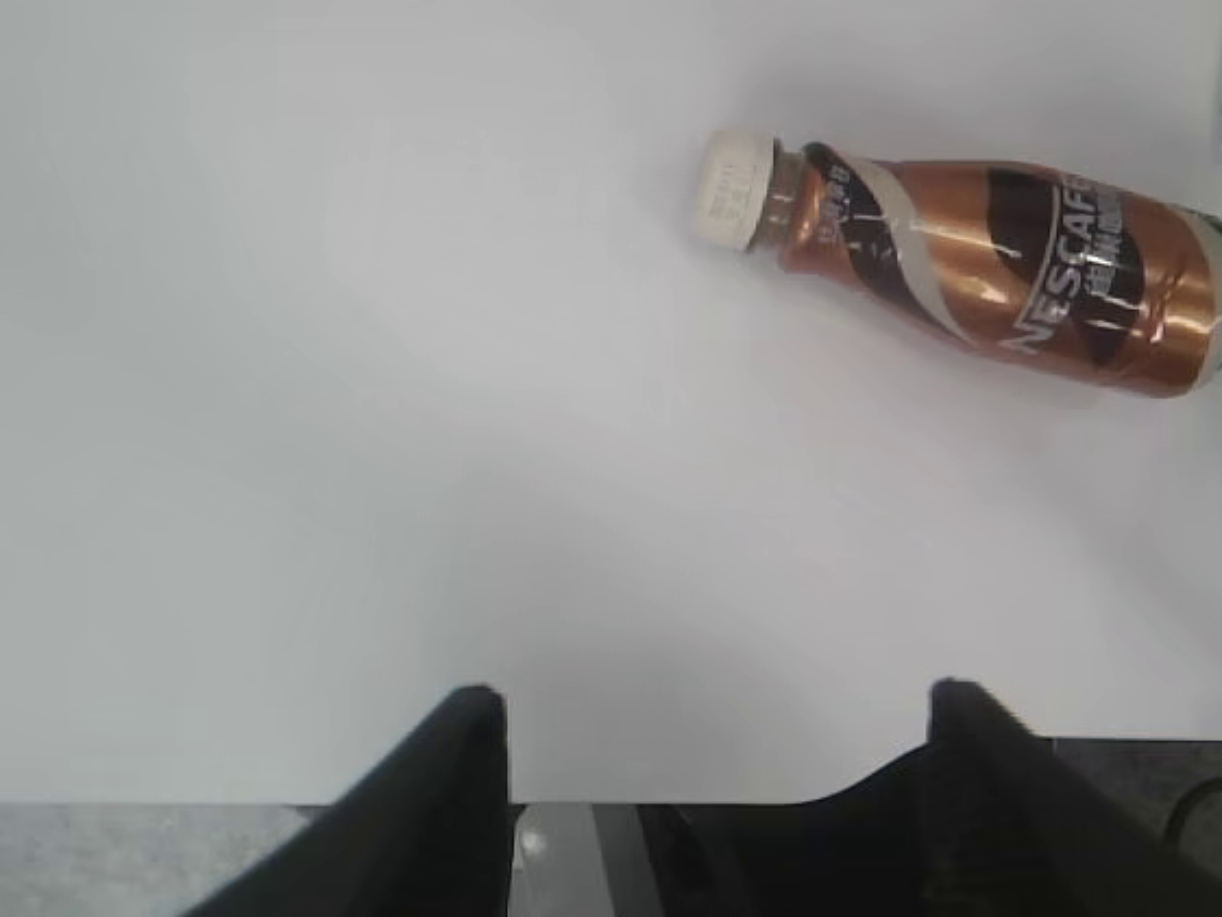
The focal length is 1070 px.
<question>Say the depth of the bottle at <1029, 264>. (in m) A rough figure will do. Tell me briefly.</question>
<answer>0.30 m, roughly.</answer>
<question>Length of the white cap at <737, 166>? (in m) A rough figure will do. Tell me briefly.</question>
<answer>0.03 m.</answer>
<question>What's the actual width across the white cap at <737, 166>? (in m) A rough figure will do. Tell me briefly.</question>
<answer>roughly 0.02 m</answer>
